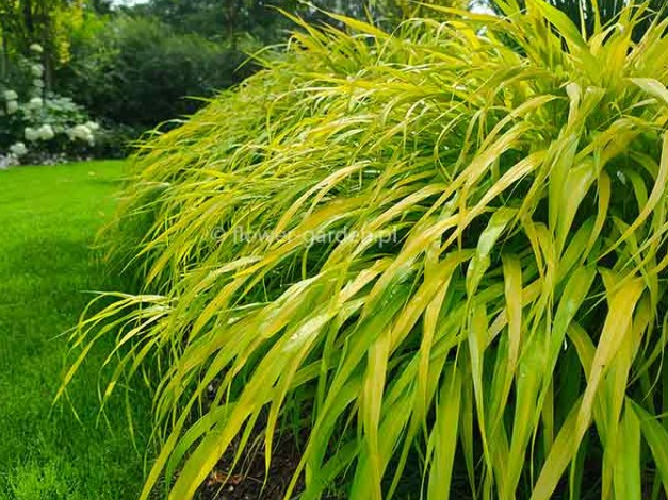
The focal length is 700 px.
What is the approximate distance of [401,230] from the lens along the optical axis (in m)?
1.47

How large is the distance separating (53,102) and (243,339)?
9869 mm

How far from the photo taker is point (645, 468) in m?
1.11

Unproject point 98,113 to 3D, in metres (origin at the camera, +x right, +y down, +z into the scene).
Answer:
(-3.85, -2.24, 11.29)

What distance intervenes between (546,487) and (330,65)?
6.09ft

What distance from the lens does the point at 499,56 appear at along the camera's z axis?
1.49m

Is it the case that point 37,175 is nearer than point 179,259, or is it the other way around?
point 179,259

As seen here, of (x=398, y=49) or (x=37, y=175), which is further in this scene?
(x=37, y=175)

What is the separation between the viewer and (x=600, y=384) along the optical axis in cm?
92

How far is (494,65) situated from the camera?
1.36 meters

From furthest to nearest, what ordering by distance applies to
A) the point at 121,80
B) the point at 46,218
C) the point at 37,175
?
the point at 121,80
the point at 37,175
the point at 46,218

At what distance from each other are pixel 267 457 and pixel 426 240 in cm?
38

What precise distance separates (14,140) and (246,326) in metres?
9.09

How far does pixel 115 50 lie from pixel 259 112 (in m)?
10.2

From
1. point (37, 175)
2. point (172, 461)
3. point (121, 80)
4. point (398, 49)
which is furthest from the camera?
point (121, 80)

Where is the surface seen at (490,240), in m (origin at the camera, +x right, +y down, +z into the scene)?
(0.22, -0.01, 1.01)

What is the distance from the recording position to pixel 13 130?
913 cm

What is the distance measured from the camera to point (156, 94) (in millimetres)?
11733

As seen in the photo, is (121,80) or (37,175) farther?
(121,80)

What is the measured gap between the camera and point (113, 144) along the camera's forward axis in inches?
395

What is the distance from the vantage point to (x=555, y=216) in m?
1.01

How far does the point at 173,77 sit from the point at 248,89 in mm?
9627

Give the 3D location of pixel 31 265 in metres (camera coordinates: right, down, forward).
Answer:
(-1.50, 0.08, 3.42)
